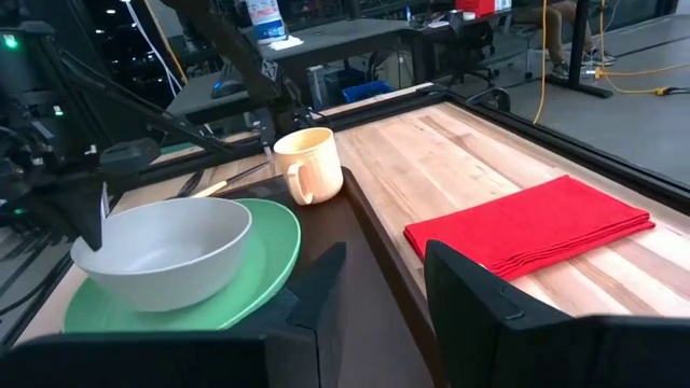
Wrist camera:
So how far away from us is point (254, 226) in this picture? Approx. 46.9 cm
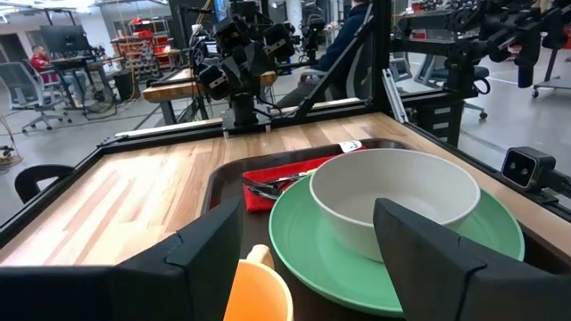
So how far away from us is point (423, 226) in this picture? Approx. 8.1 cm
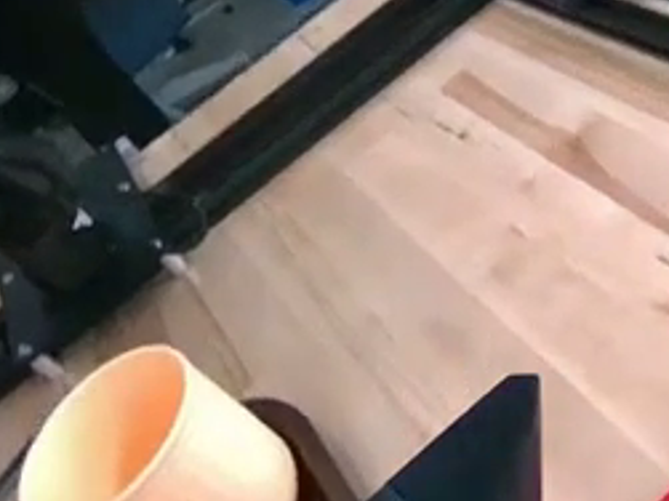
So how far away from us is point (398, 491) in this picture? Approx. 7.4 cm
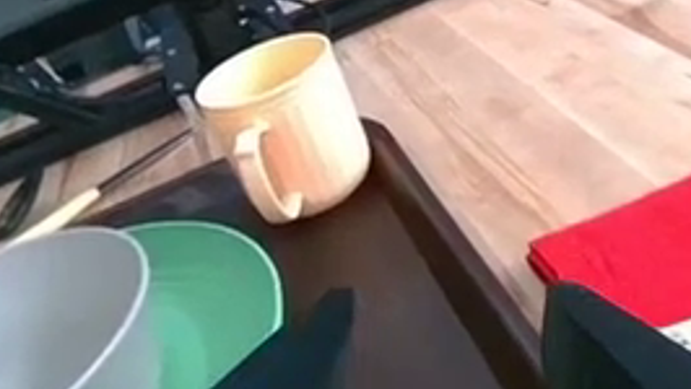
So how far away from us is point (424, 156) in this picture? Approx. 53.7 cm
